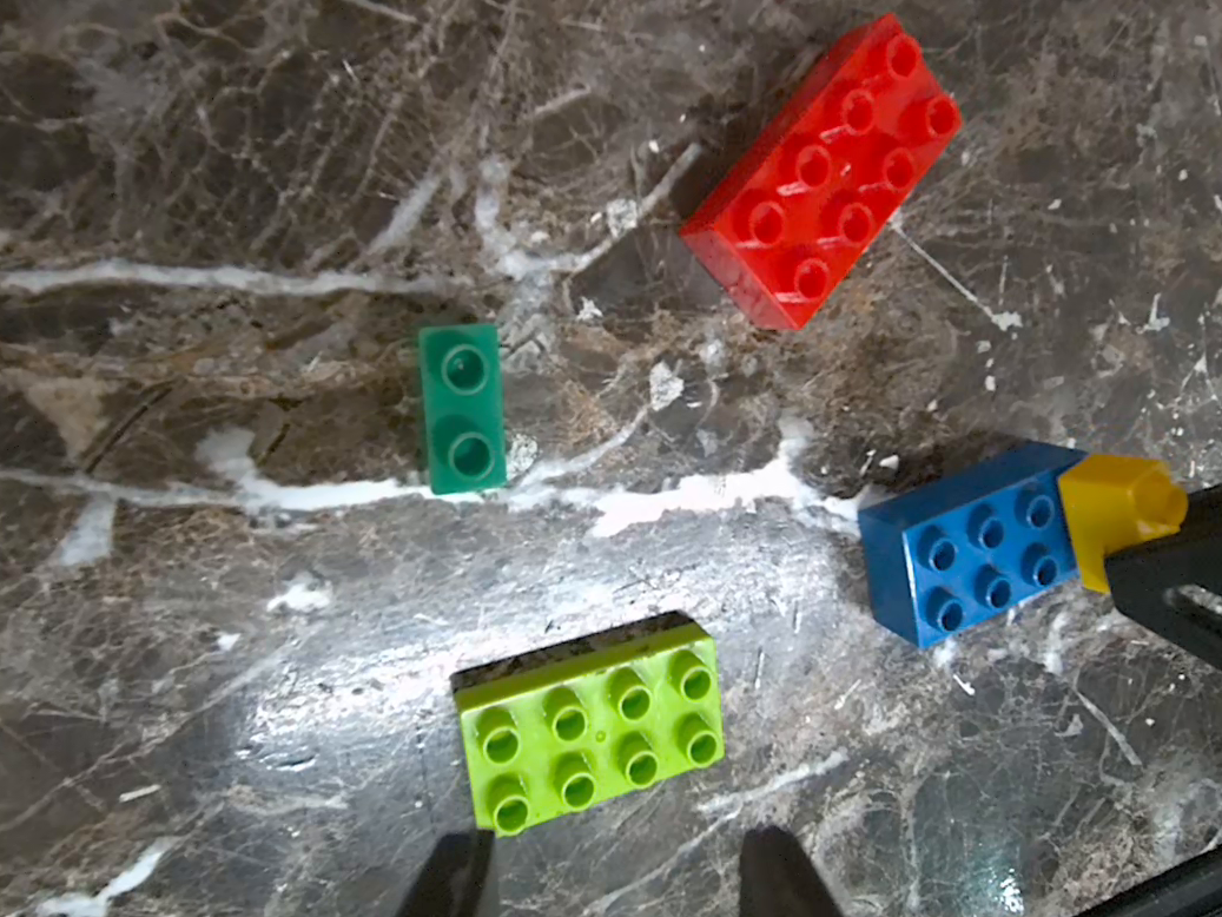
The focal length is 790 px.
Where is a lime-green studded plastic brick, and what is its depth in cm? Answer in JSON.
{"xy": [589, 726], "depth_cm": 18.3}
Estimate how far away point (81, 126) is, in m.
0.147
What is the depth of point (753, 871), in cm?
8.6
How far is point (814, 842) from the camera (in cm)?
22.8
